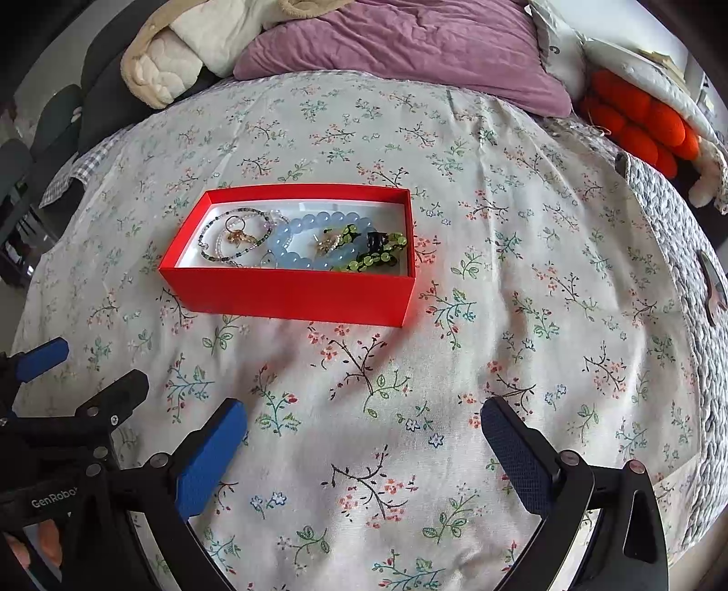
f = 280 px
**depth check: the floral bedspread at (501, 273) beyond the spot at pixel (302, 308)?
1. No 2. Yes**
2

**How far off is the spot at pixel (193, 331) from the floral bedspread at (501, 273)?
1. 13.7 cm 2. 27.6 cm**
2

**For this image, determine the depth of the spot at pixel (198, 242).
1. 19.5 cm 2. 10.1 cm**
1

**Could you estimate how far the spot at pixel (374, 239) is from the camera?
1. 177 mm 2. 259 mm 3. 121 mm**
1

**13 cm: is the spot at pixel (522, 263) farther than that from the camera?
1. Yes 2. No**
1

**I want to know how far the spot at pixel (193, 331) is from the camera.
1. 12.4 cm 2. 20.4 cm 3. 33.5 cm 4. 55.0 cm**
2

